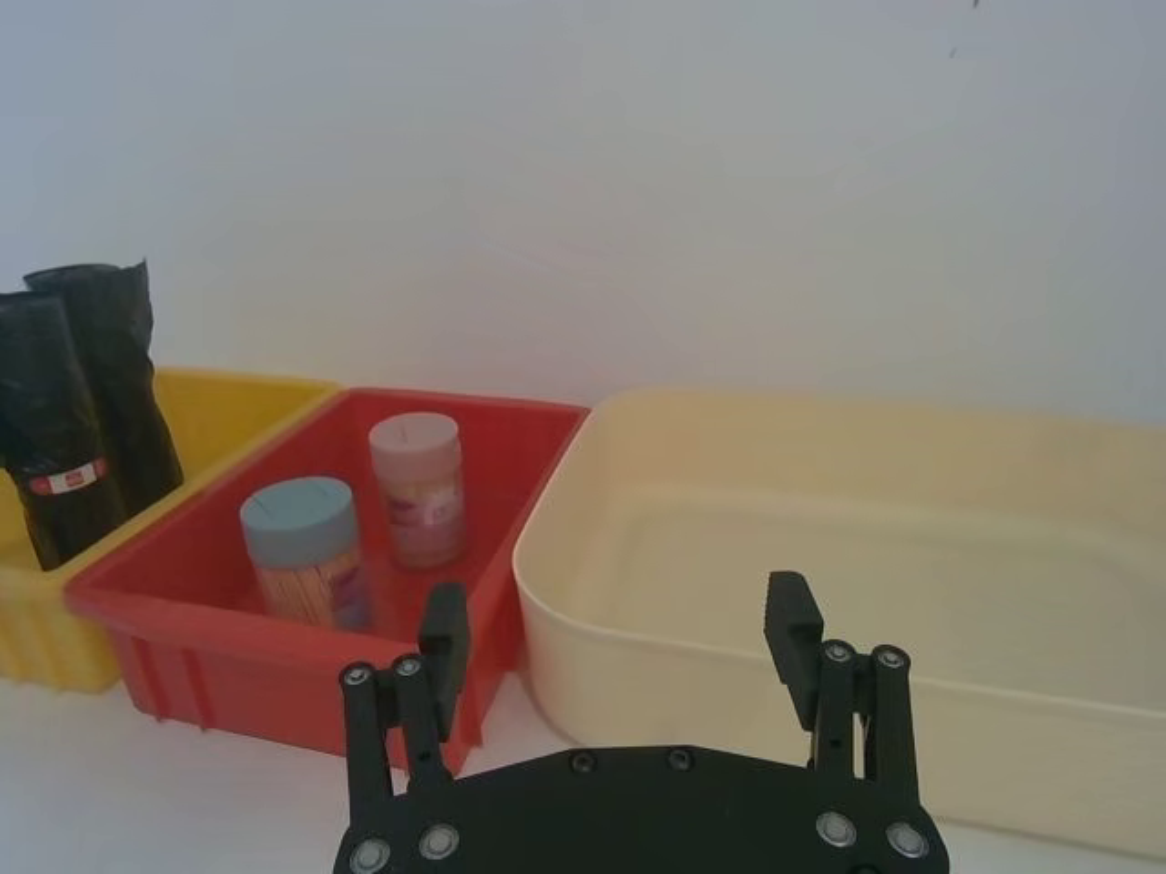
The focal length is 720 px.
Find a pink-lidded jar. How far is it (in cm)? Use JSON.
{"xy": [414, 447], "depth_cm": 38.4}
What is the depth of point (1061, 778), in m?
0.258
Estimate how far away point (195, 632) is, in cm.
27.5
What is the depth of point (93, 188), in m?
0.554
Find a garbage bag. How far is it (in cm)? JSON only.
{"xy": [106, 299], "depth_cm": 37.2}
